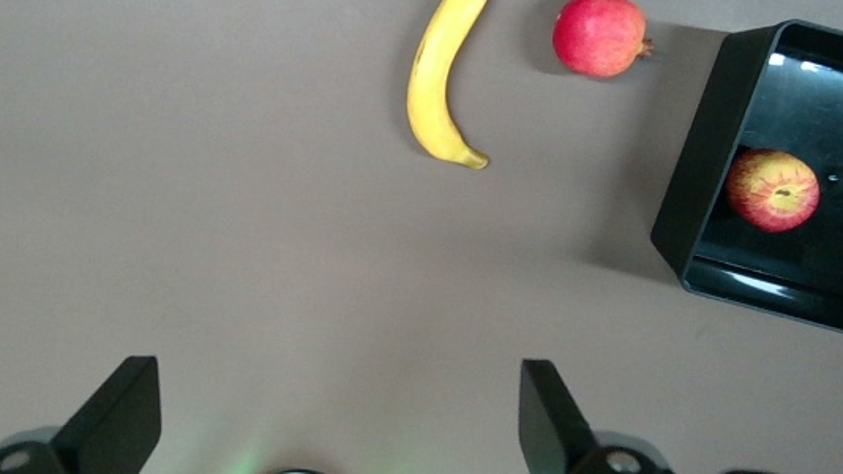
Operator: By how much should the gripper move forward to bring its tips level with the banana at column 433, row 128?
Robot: 0.427 metres
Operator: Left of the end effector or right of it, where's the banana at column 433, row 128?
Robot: right
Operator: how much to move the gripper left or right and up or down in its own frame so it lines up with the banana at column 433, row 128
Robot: 0.063 metres right / 0.055 metres up
